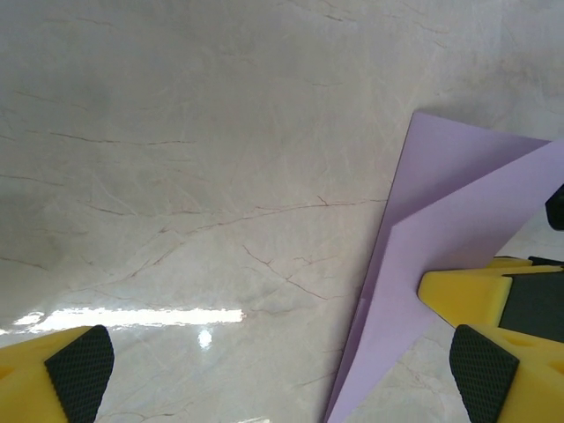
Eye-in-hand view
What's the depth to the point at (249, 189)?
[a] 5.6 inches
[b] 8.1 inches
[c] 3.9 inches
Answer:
a
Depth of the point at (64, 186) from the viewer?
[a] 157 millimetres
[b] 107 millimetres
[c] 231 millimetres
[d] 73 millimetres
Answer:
b
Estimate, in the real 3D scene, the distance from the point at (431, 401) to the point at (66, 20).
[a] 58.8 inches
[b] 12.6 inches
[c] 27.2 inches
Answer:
b
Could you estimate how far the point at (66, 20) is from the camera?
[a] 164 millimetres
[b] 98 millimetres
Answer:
b
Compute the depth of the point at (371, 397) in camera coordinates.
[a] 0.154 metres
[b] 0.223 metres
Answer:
b
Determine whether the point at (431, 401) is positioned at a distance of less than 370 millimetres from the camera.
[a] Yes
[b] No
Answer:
a
